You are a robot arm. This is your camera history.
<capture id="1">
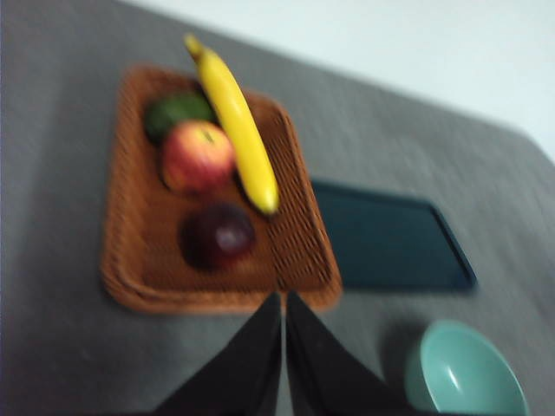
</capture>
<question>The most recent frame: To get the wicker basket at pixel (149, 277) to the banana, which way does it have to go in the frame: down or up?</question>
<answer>up</answer>
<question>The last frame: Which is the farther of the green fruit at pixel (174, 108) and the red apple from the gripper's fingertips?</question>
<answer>green fruit</answer>
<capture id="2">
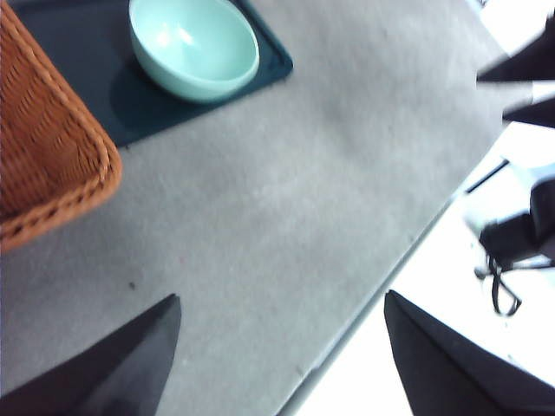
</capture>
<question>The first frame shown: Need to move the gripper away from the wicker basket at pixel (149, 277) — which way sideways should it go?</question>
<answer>right</answer>
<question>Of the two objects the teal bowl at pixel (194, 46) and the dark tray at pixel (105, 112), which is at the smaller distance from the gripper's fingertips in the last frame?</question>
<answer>dark tray</answer>
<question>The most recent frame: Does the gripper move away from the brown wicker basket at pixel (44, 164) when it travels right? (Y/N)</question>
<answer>Y.</answer>
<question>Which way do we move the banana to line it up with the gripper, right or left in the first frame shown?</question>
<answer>right</answer>
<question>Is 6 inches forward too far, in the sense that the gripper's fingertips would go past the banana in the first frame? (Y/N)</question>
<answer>N.</answer>
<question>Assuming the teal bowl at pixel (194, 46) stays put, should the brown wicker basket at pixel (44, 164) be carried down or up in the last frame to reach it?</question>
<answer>up</answer>
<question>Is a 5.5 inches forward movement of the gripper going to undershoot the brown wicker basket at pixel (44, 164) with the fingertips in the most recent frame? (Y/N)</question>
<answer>Y.</answer>
